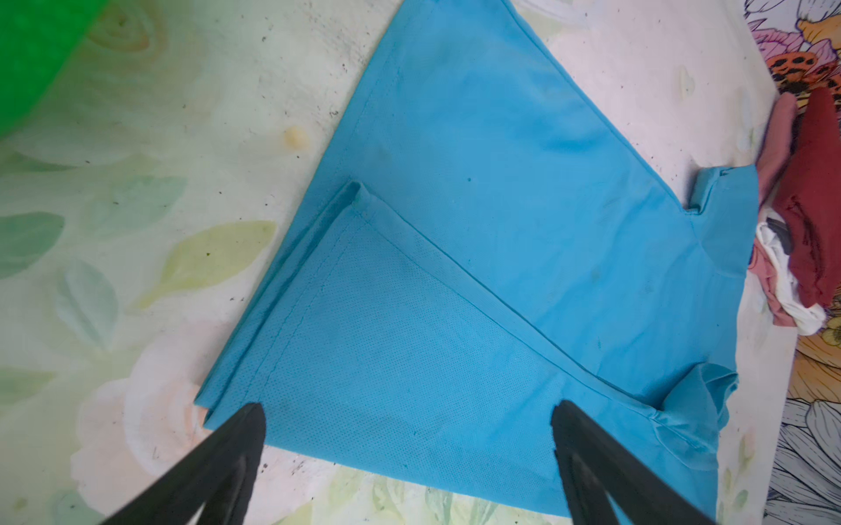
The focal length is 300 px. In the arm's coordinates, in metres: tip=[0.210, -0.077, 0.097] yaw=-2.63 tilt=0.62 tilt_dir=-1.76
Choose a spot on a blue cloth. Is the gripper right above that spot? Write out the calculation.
Blue cloth: pixel (524, 279)
Where the gripper would land: (344, 345)
Error right in the picture: about 0.140 m
Error up in the picture: about 0.030 m
Picture right, in the arm's axes = (cos(yaw), sin(yaw)) = (cos(-2.63), sin(-2.63)) = (-0.872, -0.490)
Picture up, in the arm's axes = (-sin(yaw), cos(yaw)) = (0.490, -0.872)
Move = error right * picture right + error up * picture up = 0.140 * (-0.872, -0.490) + 0.030 * (0.490, -0.872) = (-0.107, -0.095) m
Target = tip + move = (0.210, -0.077) + (-0.107, -0.095) = (0.103, -0.172) m
Length of the move = sqrt((-0.107)^2 + (-0.095)^2) = 0.143 m
Lined up (within 0.02 m)? 0.143 >= 0.02, so no
